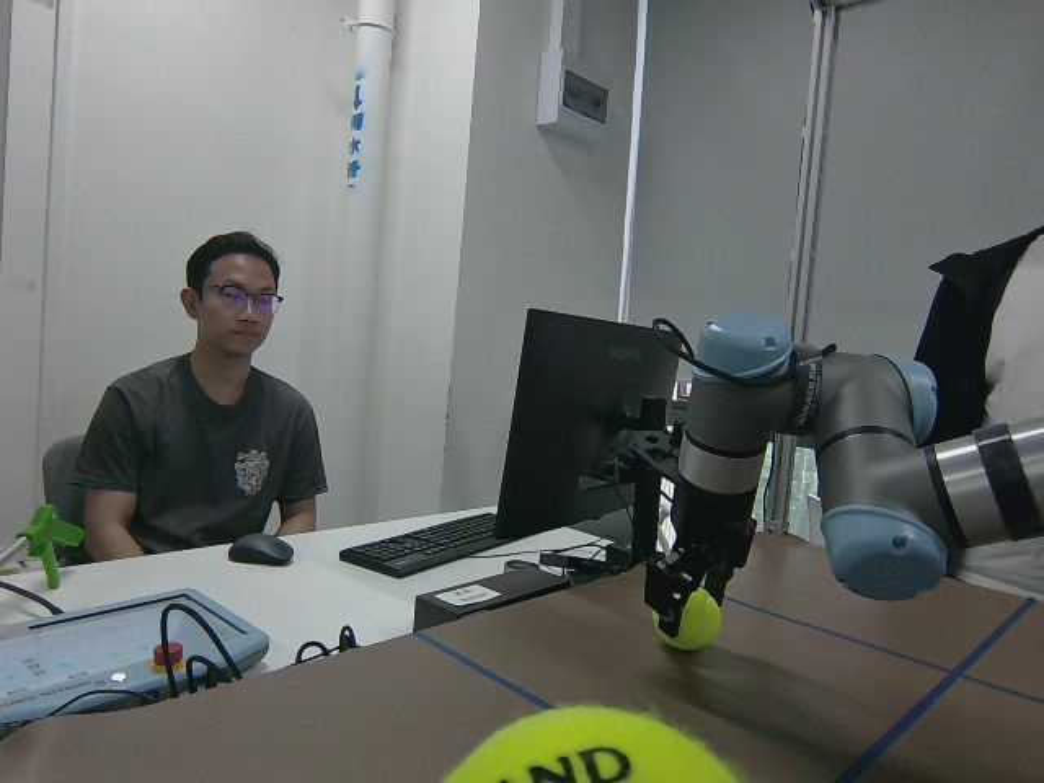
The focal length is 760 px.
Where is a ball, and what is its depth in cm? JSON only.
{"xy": [702, 615], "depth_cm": 77.0}
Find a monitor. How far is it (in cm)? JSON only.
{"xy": [589, 371], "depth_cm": 111.8}
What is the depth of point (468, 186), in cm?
228.9
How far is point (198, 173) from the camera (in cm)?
225.3
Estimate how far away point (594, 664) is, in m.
0.733
